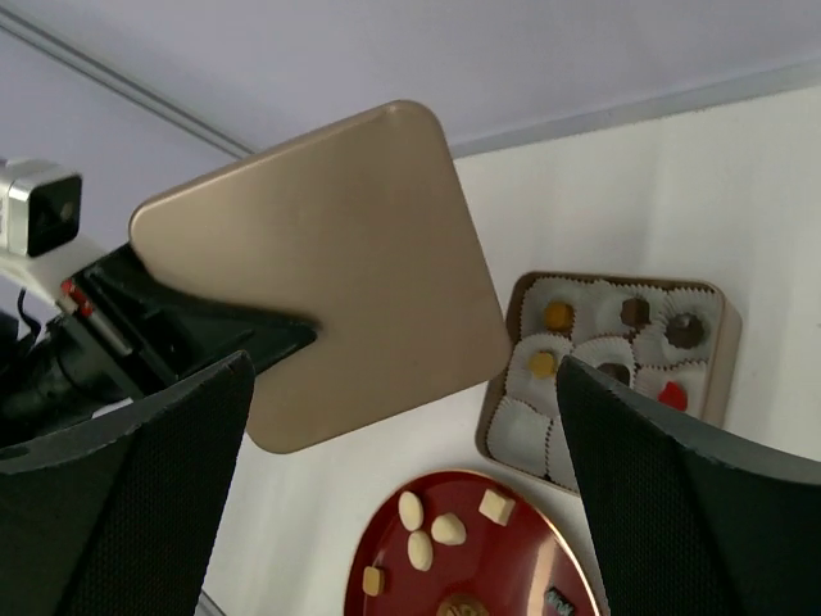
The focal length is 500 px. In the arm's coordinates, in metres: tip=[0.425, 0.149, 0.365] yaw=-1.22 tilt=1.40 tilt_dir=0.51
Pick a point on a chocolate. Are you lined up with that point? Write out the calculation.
Chocolate: pixel (685, 333)
Where the gripper would land, going straight down: (707, 483)
Error right in the image ≈ 0.015 m, after correcting for the viewing angle (in raw pixels, the point is left of the landing spot)
Error up in the image ≈ 0.112 m
Image right, in the arm's axes = (cos(yaw), sin(yaw)) = (cos(-1.22), sin(-1.22)) = (0.344, -0.939)
Image up, in the arm's axes = (-sin(yaw), cos(yaw)) = (0.939, 0.344)
Move = error right × image right + error up × image up = 0.015 × (0.344, -0.939) + 0.112 × (0.939, 0.344) = (0.110, 0.024) m
Goal = tip + move = (0.425, 0.149) + (0.110, 0.024) = (0.535, 0.173) m
Length of the move = √(0.110² + 0.024²) = 0.113 m
Lined up (within 0.02 m)? 0.113 ≥ 0.02, so no
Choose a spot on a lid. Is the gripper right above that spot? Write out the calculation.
Lid: pixel (340, 227)
Where the gripper would land, going straight down: (707, 483)
Error right in the image ≈ -0.085 m
Error up in the image ≈ 0.111 m
Image right, in the arm's axes = (cos(yaw), sin(yaw)) = (cos(-1.22), sin(-1.22)) = (0.344, -0.939)
Image up, in the arm's axes = (-sin(yaw), cos(yaw)) = (0.939, 0.344)
Move = error right × image right + error up × image up = -0.085 × (0.344, -0.939) + 0.111 × (0.939, 0.344) = (0.075, 0.118) m
Goal = tip + move = (0.425, 0.149) + (0.075, 0.118) = (0.500, 0.267) m
Length of the move = √(0.075² + 0.118²) = 0.140 m
Lined up (within 0.02 m)? 0.140 ≥ 0.02, so no
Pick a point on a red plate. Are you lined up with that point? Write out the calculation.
Red plate: pixel (500, 574)
Where the gripper would land, going straight down: (707, 483)
Error right in the image ≈ -0.191 m
Error up in the image ≈ -0.065 m
Image right, in the arm's axes = (cos(yaw), sin(yaw)) = (cos(-1.22), sin(-1.22)) = (0.344, -0.939)
Image up, in the arm's axes = (-sin(yaw), cos(yaw)) = (0.939, 0.344)
Move = error right × image right + error up × image up = -0.191 × (0.344, -0.939) + (-0.065) × (0.939, 0.344) = (-0.127, 0.157) m
Goal = tip + move = (0.425, 0.149) + (-0.127, 0.157) = (0.298, 0.306) m
Length of the move = √((-0.127)² + 0.157²) = 0.202 m
Lined up (within 0.02 m)? 0.202 ≥ 0.02, so no
